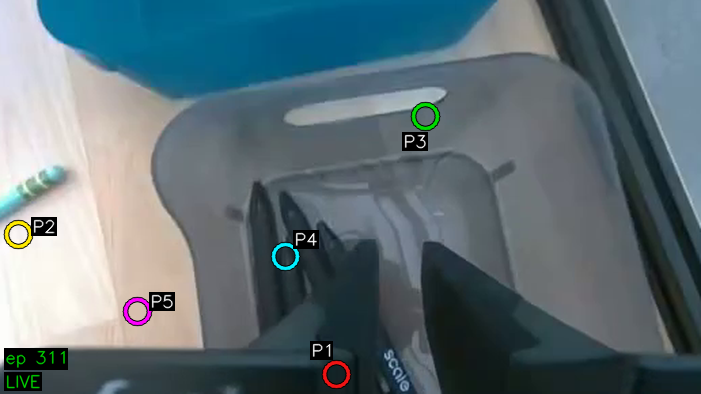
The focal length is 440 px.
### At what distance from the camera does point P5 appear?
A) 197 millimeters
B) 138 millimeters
A

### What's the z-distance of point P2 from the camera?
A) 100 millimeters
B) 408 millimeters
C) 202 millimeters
C

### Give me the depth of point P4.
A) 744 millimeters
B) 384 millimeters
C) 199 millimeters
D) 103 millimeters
C

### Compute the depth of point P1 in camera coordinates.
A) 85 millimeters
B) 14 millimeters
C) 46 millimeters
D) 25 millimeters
C

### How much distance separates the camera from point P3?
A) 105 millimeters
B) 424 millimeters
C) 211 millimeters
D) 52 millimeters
C

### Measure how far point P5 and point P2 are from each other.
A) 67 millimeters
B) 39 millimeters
A

